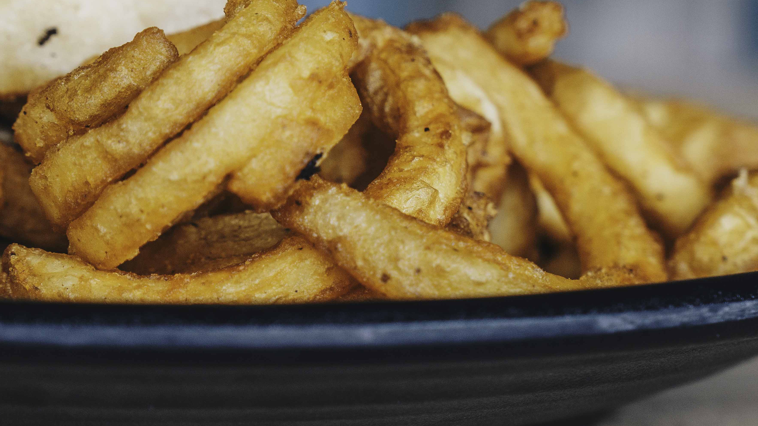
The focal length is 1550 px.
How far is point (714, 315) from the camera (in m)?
0.20
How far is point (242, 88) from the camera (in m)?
0.21
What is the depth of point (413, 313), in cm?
18.4
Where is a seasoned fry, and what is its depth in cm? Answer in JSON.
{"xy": [186, 288], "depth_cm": 20.6}
